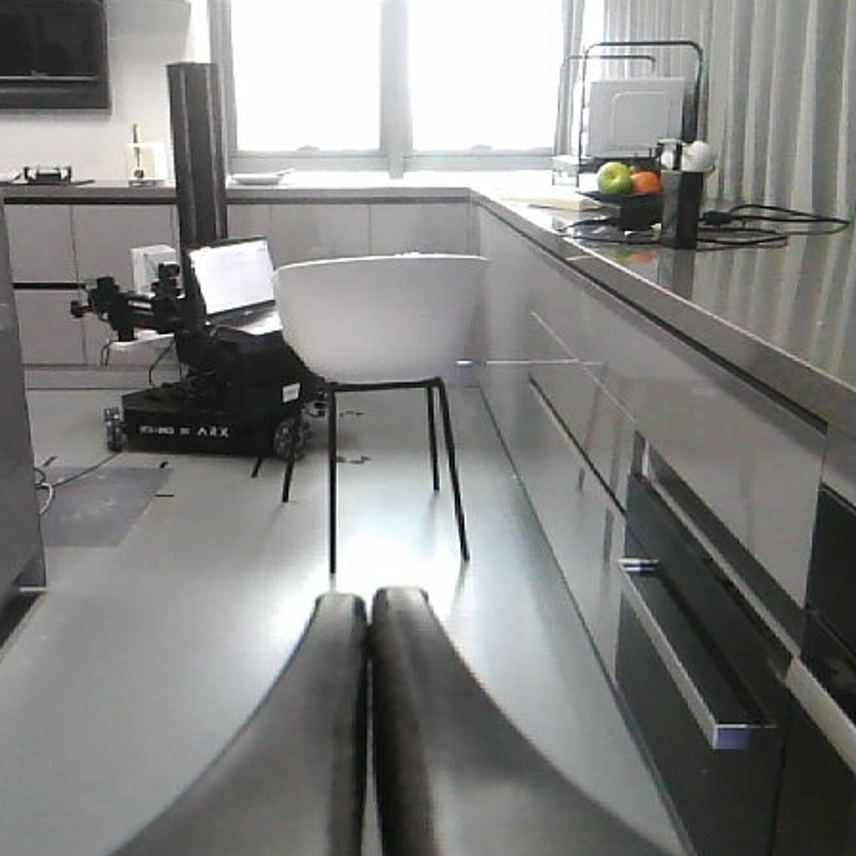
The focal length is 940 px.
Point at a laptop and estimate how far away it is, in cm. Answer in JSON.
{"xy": [232, 270], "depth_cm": 314.8}
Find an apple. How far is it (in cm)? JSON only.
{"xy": [614, 180], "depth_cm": 215.5}
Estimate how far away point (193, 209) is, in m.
3.29
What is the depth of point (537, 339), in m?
2.32
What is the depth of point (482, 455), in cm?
318.9
